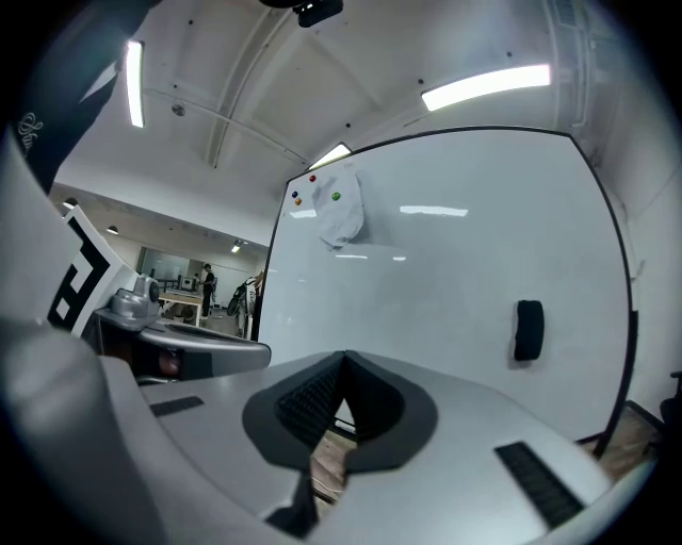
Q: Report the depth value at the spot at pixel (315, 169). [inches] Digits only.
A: 24.3
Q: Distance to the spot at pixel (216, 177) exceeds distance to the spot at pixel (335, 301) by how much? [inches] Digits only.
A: 69.3
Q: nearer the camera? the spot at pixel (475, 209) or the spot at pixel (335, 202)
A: spot at pixel (475, 209)
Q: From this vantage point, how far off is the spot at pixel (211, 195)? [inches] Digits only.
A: 86.6
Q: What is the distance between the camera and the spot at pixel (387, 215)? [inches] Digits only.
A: 16.4
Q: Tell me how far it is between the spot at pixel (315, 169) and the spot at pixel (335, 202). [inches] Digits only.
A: 10.2
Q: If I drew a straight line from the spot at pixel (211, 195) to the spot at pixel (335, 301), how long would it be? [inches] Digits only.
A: 128.9
